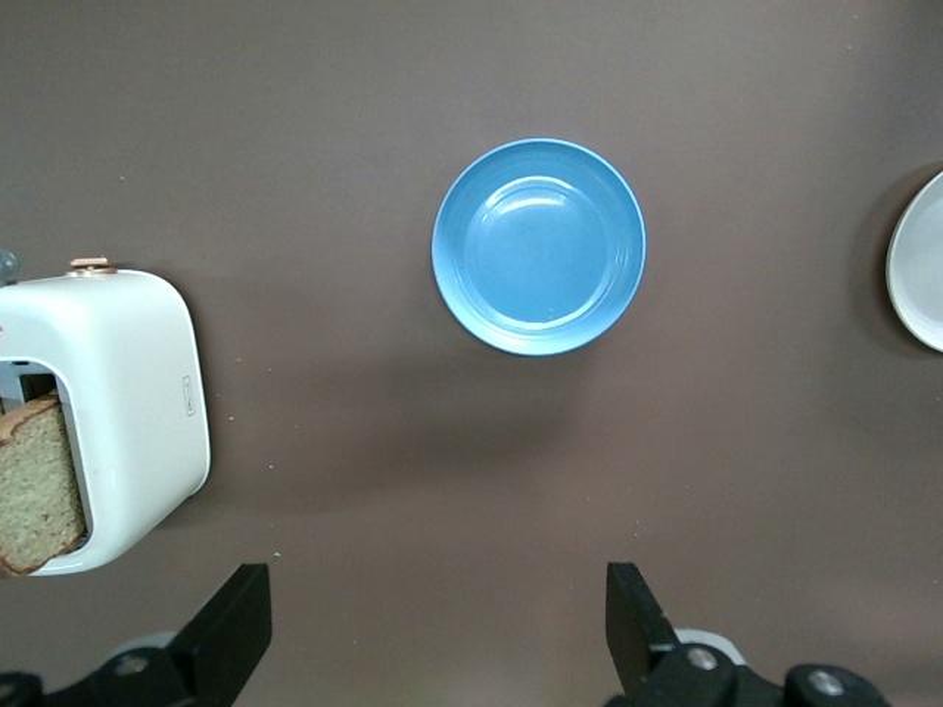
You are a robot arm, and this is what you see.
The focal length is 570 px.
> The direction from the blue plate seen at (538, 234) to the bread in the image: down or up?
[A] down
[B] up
[A]
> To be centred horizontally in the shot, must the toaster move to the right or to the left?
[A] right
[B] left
[A]
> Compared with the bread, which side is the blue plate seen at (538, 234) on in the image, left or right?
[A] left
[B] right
[B]
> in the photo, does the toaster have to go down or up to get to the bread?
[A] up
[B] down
[B]
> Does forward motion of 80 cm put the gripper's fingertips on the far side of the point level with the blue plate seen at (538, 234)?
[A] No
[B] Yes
[B]
